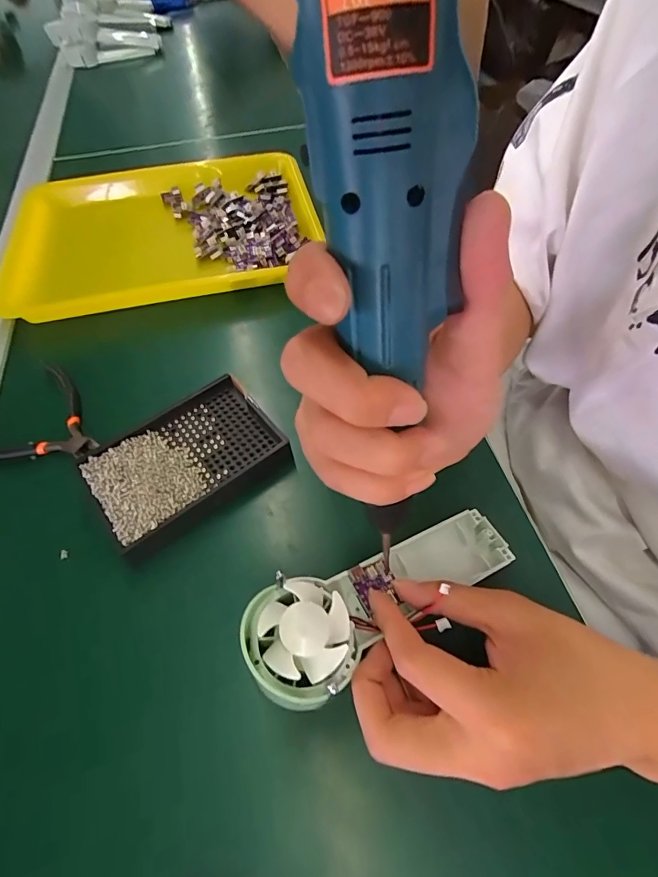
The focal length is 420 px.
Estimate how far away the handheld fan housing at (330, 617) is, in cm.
25.1
